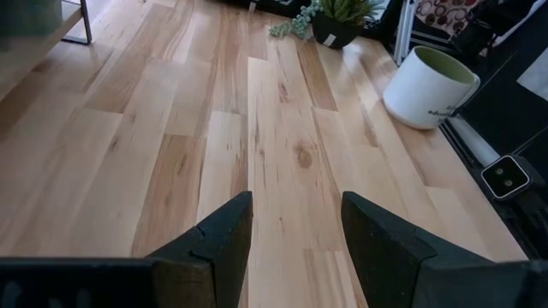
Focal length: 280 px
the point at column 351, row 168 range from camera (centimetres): 32.7
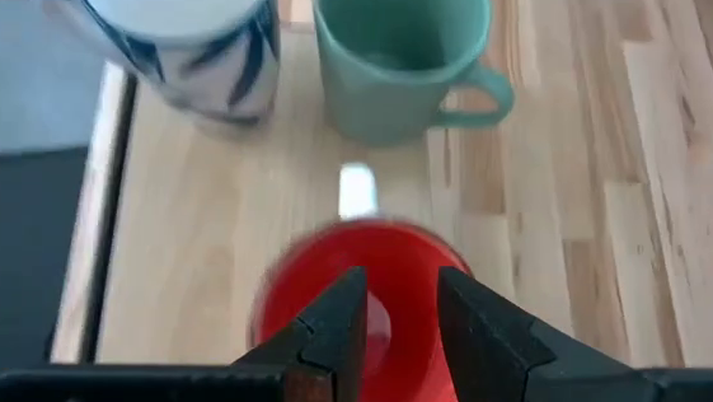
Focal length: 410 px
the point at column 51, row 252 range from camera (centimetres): 102.5
